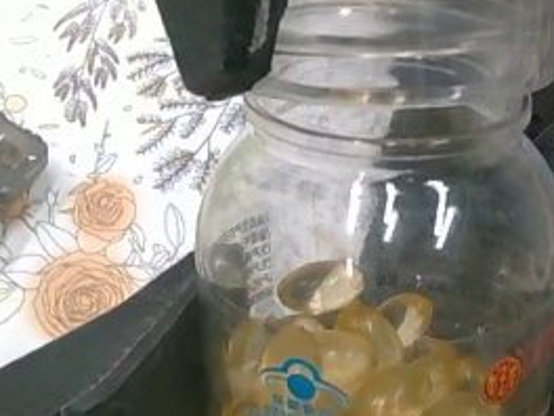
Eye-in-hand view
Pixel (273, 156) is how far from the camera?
4.0 inches

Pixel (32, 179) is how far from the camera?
14.0 inches

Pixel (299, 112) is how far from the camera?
3.7 inches

